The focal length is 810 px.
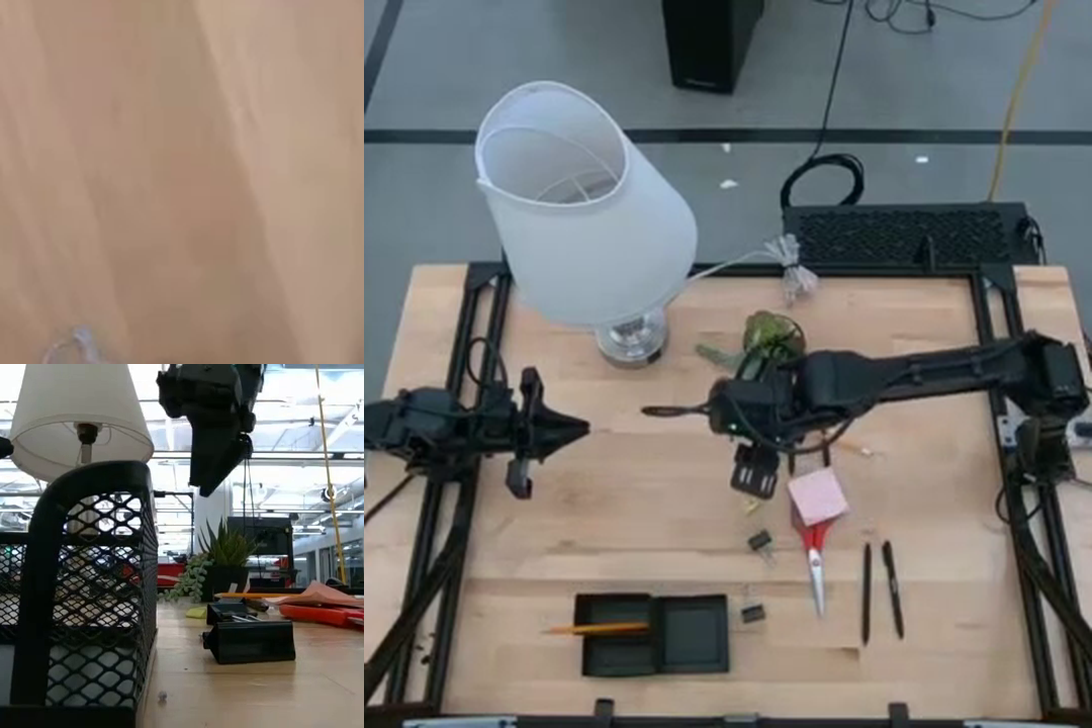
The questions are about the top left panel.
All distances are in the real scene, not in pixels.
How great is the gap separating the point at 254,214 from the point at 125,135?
45 mm

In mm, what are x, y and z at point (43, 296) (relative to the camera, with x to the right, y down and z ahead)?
(-41, 34, 233)

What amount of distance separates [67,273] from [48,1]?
81mm

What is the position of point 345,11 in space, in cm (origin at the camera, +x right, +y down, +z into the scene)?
(4.7, -5.0, 26.0)

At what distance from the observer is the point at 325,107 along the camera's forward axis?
10.09 inches

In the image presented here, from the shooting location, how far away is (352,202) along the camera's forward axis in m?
0.255

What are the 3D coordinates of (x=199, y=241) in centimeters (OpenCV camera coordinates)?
(0.4, 1.8, 24.3)

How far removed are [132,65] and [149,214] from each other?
4.4 centimetres

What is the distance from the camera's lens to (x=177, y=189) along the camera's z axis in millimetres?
243

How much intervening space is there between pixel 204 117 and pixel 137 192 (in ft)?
0.098

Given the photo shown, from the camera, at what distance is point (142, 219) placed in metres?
0.240

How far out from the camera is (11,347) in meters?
0.230

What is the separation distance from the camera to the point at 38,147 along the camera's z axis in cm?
23.7

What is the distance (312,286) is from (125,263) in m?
0.057

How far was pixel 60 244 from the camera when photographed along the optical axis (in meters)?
0.235

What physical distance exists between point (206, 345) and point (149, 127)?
0.067 m

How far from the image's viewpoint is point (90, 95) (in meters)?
0.242

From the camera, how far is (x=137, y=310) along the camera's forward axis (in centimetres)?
23.7
